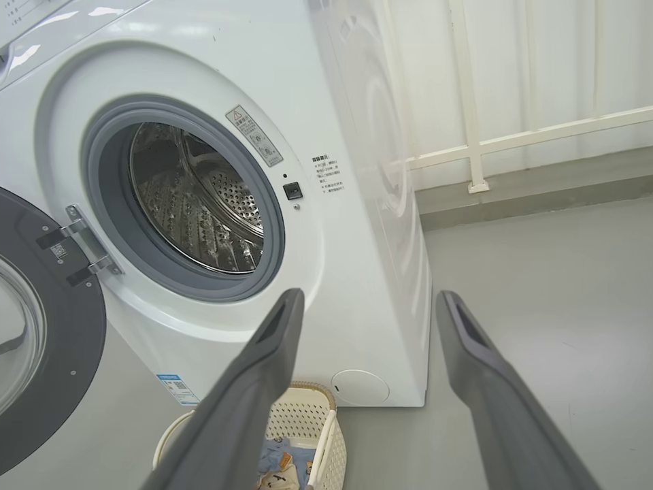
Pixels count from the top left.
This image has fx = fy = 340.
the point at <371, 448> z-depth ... 55.5 cm
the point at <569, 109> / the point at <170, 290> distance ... 118.3 cm
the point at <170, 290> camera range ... 58.8 cm
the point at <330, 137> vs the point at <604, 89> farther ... the point at <604, 89>
